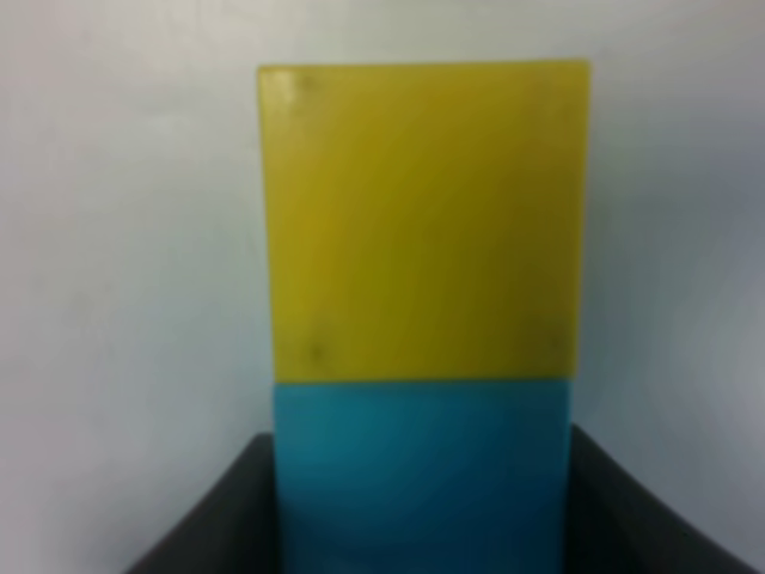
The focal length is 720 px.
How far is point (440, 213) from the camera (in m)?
0.097
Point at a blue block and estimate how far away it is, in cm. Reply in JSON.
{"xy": [417, 468], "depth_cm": 10.5}
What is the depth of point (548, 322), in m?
0.100
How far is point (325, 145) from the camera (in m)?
0.095
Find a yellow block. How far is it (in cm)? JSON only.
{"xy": [426, 221], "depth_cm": 9.7}
